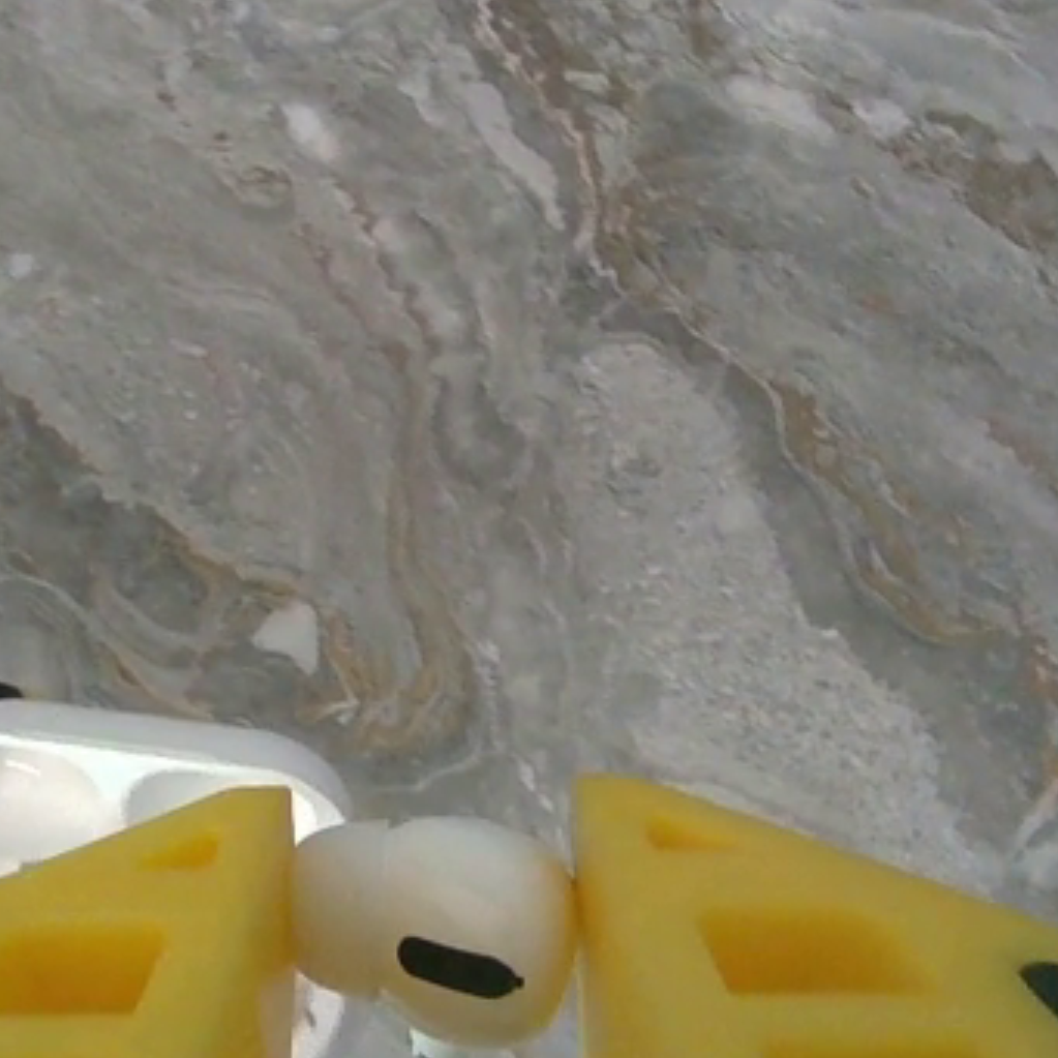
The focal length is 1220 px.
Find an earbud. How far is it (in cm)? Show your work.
Location: (439, 916)
Endpoints: (296, 933), (575, 933)
Size in the image = 575 - 296 = 279 px
True size ≈ 2.0 cm
Depth = focal length · true size / size in the image = 1220 · 2.0 / 279 = 8.7 cm
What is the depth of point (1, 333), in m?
0.42
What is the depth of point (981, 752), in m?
0.28
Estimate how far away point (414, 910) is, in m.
0.08
